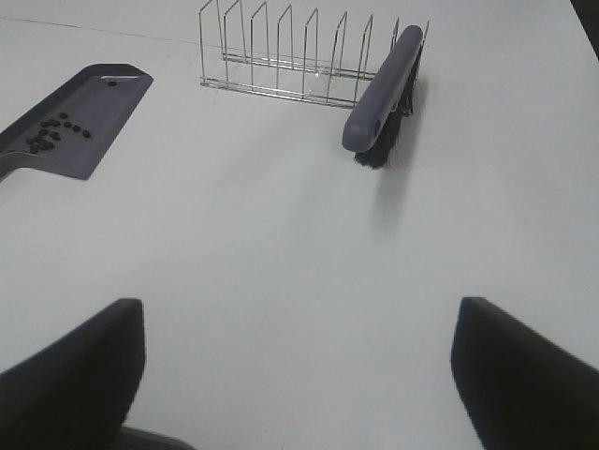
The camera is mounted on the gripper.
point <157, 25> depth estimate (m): 0.77
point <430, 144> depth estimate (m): 0.59
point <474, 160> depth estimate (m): 0.57
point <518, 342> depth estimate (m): 0.09
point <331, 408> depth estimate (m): 0.36
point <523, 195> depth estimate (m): 0.53
